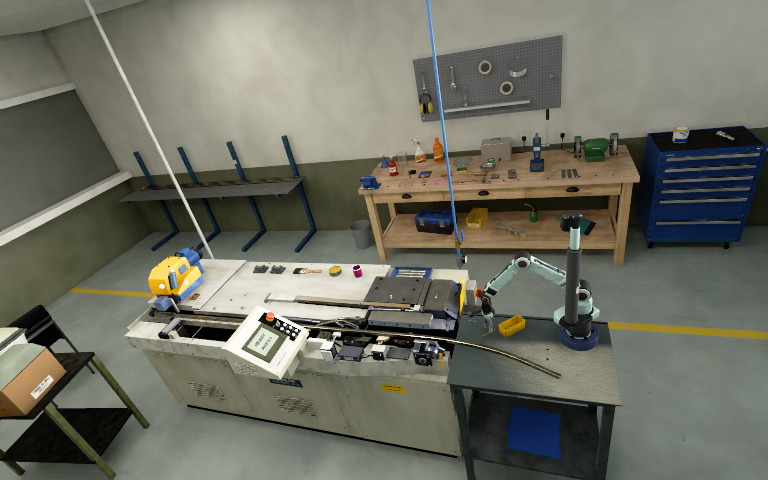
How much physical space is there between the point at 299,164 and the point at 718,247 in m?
4.290

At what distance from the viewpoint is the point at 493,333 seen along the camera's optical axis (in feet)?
6.853

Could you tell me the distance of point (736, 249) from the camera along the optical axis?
11.646 feet

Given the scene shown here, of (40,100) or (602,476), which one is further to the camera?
(40,100)

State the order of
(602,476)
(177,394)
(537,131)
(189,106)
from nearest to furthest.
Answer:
(602,476), (177,394), (537,131), (189,106)

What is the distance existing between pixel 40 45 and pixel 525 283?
20.662ft

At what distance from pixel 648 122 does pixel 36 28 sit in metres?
6.563

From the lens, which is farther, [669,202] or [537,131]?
[537,131]

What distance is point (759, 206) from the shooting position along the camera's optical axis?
366.3 centimetres

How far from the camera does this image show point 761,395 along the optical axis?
243.9 centimetres

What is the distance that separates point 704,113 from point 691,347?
1979 mm

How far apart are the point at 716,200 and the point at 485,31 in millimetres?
2350

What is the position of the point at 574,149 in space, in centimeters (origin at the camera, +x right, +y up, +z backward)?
(170.4, 81.0, -366.8)

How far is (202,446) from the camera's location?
9.510 feet

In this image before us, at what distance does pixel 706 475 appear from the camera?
2.141 metres

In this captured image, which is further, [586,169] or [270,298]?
[586,169]

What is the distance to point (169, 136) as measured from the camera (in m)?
5.328

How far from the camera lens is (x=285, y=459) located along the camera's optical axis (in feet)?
8.819

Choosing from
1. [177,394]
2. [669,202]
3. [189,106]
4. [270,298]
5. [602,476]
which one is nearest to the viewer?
[602,476]

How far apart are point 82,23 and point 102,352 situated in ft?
12.464

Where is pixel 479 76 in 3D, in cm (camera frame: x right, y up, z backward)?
(88.0, 150.7, -377.7)

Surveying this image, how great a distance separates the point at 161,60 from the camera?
4.747 m

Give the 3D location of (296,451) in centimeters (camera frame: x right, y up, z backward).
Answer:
(-58.1, -140.4, -272.2)
